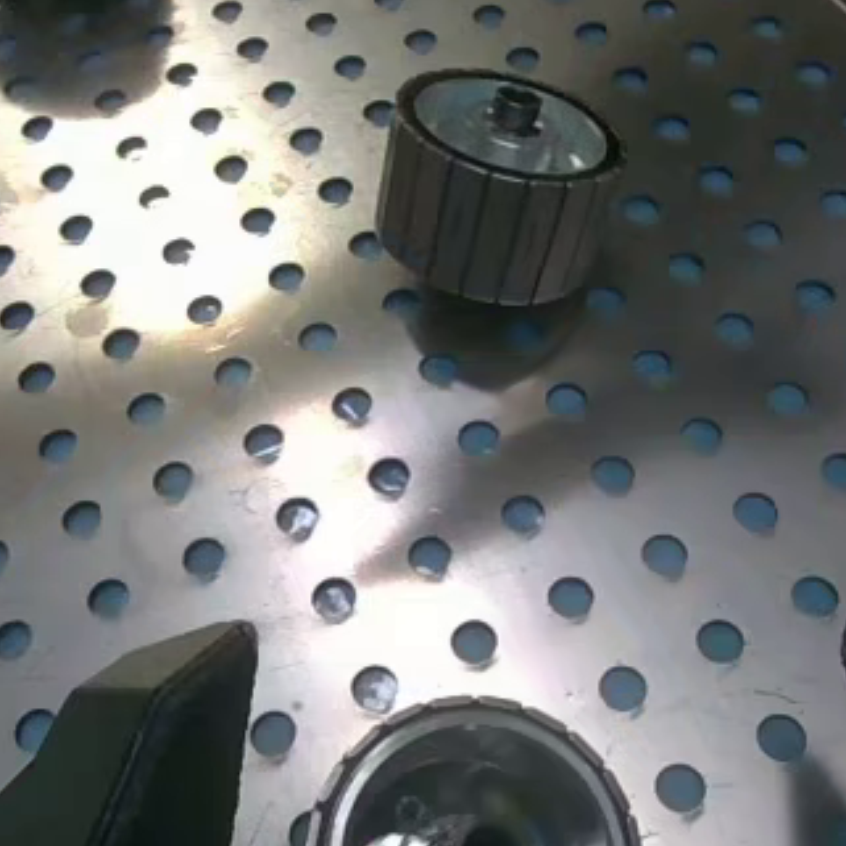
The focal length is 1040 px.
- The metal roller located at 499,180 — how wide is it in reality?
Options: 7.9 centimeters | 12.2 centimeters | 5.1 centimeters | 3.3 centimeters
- 3.3 centimeters
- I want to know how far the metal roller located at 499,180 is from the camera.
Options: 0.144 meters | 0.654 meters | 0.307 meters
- 0.144 meters
